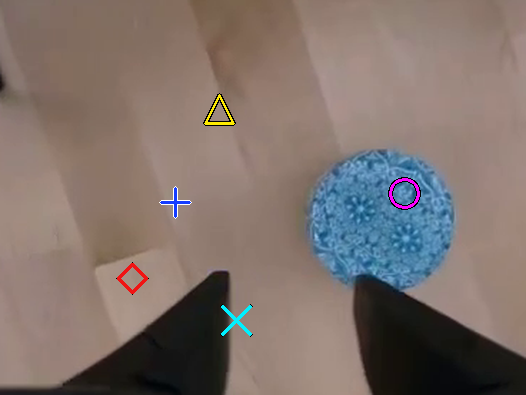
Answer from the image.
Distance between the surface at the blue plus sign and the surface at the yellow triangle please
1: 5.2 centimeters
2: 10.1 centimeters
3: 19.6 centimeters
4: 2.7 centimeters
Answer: 1: 5.2 centimeters
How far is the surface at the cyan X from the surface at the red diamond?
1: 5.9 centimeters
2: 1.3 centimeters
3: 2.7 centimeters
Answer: 1: 5.9 centimeters
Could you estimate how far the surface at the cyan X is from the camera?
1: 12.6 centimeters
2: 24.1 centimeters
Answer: 2: 24.1 centimeters
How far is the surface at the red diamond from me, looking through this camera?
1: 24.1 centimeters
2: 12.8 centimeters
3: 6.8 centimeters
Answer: 1: 24.1 centimeters
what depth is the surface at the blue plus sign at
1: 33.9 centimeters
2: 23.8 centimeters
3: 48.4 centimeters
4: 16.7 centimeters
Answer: 2: 23.8 centimeters
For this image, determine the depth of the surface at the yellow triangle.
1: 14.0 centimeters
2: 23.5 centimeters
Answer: 2: 23.5 centimeters
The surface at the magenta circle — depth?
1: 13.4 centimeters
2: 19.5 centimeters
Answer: 2: 19.5 centimeters
